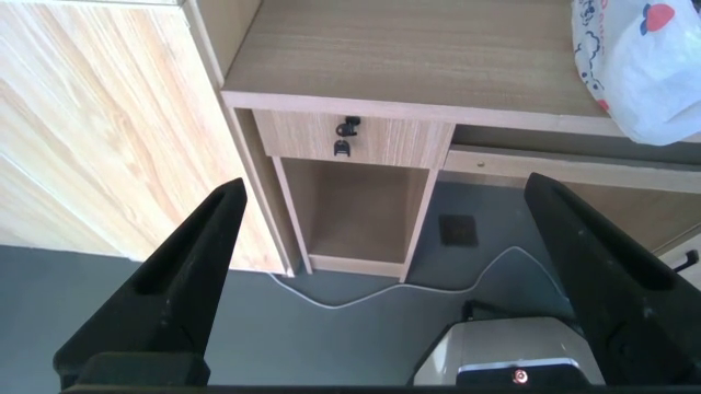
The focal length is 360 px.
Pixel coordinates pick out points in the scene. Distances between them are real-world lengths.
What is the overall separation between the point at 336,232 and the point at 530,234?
0.601 meters

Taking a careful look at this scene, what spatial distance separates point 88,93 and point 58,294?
0.792 metres

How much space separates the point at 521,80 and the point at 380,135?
198 mm

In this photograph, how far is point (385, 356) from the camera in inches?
35.27

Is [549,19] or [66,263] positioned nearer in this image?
[549,19]

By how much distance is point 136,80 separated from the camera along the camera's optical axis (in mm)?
449

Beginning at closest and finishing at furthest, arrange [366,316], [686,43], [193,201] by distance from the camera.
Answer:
[686,43]
[193,201]
[366,316]

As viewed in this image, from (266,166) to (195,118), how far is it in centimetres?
16.0

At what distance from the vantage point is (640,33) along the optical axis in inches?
13.77

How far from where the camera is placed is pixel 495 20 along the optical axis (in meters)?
0.542

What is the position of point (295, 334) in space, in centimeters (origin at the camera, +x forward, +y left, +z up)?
(92.6, 13.6, -34.0)

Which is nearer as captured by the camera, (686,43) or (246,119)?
(686,43)

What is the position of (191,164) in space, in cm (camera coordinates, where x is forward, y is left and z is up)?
(58.0, 25.4, 6.3)

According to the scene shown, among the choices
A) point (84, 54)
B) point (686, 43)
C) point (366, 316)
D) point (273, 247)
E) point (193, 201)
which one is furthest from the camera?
point (366, 316)

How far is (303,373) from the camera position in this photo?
874 millimetres

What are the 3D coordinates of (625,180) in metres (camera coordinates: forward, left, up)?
(0.530, -0.419, 0.035)

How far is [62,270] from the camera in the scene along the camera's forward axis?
1028mm

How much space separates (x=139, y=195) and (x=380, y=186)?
61.4cm

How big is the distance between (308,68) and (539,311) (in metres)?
0.878

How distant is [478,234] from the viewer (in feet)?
3.544

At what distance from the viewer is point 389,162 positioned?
550 millimetres

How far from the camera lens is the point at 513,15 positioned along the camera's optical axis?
54.9 cm

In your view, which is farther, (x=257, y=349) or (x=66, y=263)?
(x=66, y=263)
